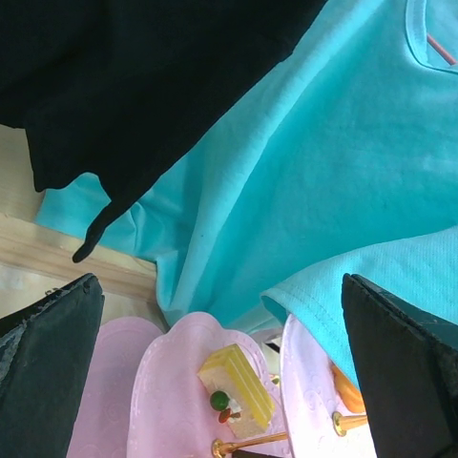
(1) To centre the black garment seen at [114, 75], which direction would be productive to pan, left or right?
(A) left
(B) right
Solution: A
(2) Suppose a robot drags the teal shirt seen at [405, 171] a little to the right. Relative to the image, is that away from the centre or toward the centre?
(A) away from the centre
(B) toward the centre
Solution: A
